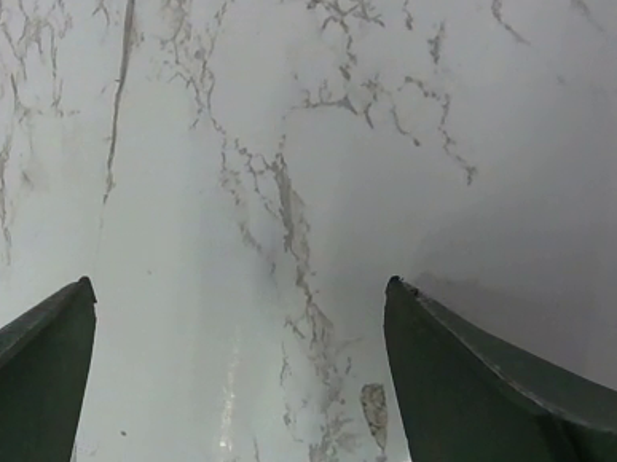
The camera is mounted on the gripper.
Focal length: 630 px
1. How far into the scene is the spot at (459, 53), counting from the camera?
~0.152 m
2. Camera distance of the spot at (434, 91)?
~0.155 m
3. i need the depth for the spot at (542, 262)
~0.140 m
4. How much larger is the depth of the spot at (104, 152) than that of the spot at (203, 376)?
~0.031 m
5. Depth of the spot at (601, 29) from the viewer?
~0.136 m
